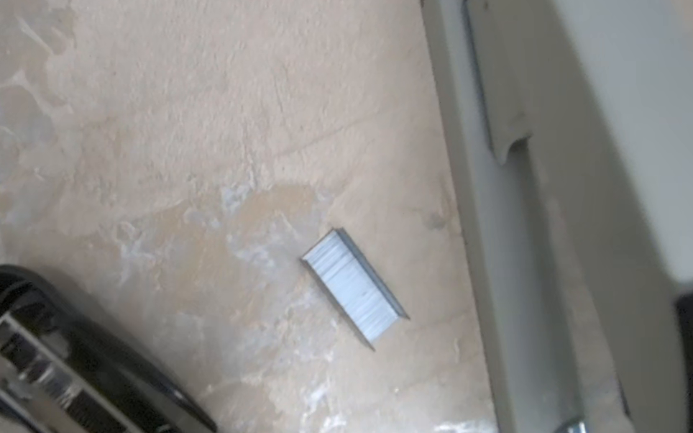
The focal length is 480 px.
**What's the as-the-crow-flies distance from the spot at pixel (305, 340) to the open black stapler at (101, 406)?**
The distance is about 2.2 inches.

**Along the viewing direction, how far away is the open black stapler at (101, 406)?**
The open black stapler at (101, 406) sits about 3.9 inches away.

**How far off is the spot at pixel (530, 337) from the spot at pixel (133, 93)?**
It comes to 4.9 inches.

**From the camera's point of view, is the spot at pixel (668, 390) more than 5.5 inches away? Answer yes or no.**
No

**what depth is the spot at pixel (474, 229) at**
It's roughly 5.5 inches from the lens.

**How far away from the viewer does the spot at pixel (218, 149) sit?**
5.0 inches.

**In terms of distance to the camera, which is greater: the spot at pixel (133, 93) or the spot at pixel (530, 337)?**
The spot at pixel (530, 337) is the more distant one.

**How far into the scene is the spot at pixel (519, 238), counting from the camera?**
5.8 inches, roughly.

